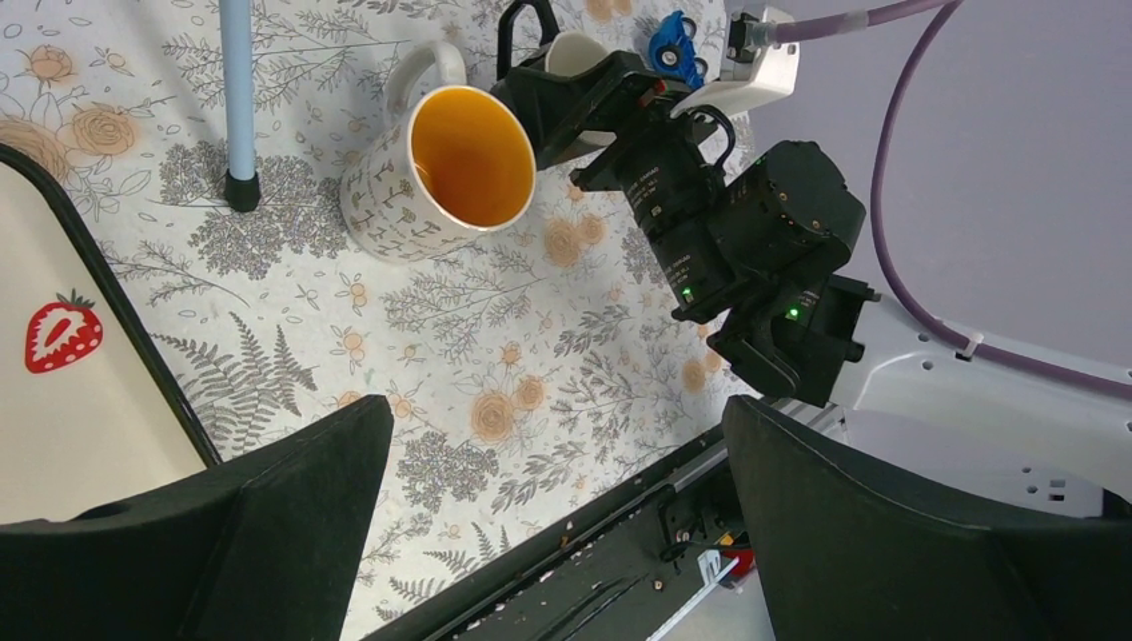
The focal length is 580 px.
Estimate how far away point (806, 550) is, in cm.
10.0
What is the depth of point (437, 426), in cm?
43.5
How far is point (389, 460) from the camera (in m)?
0.41
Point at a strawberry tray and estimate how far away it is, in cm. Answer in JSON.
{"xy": [104, 440], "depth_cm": 30.7}
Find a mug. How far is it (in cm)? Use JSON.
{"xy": [461, 172], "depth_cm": 40.4}
